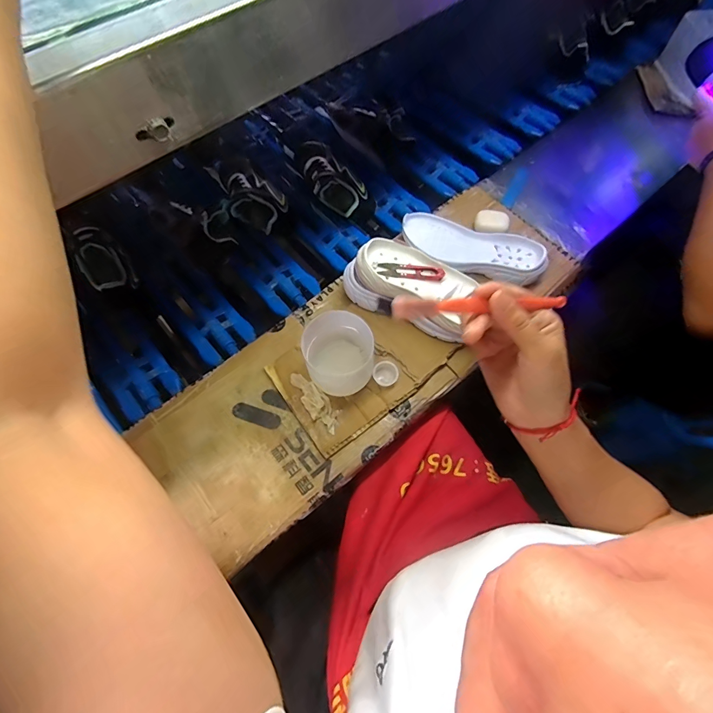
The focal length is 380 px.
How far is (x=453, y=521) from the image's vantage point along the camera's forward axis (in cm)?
53.5

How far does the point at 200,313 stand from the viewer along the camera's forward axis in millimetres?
664

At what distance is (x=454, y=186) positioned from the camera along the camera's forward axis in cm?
80.0

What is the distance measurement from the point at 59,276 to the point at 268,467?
1.243 feet

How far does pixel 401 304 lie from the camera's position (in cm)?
21.6

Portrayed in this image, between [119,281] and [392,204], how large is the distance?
1.705ft

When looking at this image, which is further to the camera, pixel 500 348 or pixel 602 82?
pixel 602 82

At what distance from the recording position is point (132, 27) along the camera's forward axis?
274 mm

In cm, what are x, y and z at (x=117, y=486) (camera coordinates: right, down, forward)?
(-10.0, 5.4, 15.8)

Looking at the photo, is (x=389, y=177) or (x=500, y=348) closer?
(x=500, y=348)

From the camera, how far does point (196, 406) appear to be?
0.543 metres

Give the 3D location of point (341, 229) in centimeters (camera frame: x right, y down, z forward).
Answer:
(-2.9, -25.0, 74.6)

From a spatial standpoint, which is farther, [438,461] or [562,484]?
[438,461]

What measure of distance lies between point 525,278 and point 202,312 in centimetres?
54.7

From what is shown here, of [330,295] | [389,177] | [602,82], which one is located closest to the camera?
[330,295]

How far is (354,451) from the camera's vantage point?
1.708ft

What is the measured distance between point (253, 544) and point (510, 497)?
1.223 ft

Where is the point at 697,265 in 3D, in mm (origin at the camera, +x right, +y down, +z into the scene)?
(464, -123, 516)

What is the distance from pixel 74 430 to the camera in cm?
16.4

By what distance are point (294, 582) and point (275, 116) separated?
0.979 metres

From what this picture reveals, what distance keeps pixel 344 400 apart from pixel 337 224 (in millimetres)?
385

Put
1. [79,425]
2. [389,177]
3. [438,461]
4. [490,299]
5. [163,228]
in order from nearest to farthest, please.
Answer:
[79,425] → [490,299] → [438,461] → [163,228] → [389,177]

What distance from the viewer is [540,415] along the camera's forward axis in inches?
11.78
